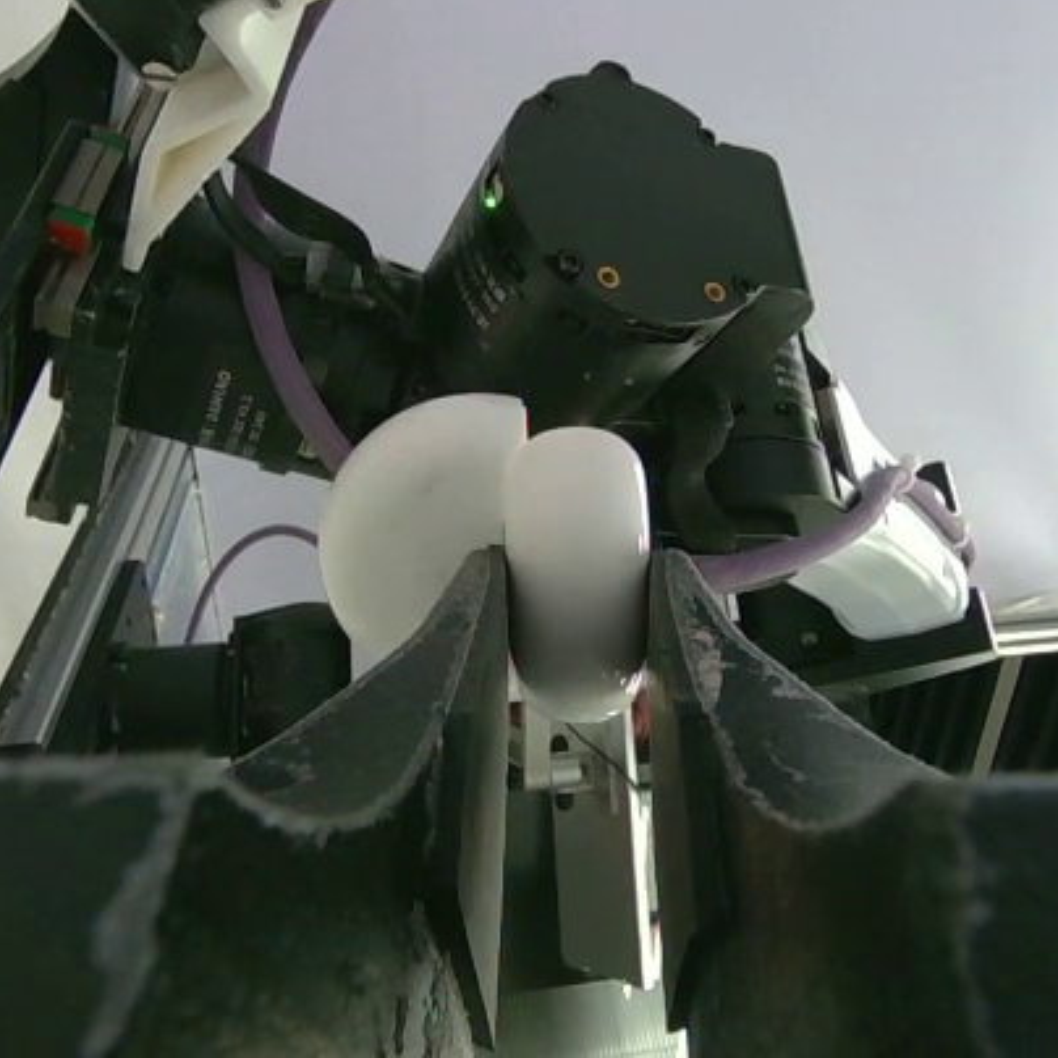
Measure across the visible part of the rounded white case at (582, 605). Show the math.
True size ≈ 4.1 cm
Opposite edges: (571, 431), (590, 723)
Apparent size = √((590 − 571)² + (723 − 431)²) = 293 px
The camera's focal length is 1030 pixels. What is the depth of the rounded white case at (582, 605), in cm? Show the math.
Distance from the camera = focal length × true size ÷ apparent size = 1030 × 4.1 ÷ 293 = 14.4 cm
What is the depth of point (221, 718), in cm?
52.6
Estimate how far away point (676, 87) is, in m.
0.759
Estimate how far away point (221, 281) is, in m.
0.217
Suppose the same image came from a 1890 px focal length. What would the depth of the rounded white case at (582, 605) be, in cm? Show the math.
Distance from the camera = focal length × true size ÷ apparent size = 1890 × 4.1 ÷ 293 = 26.4 cm
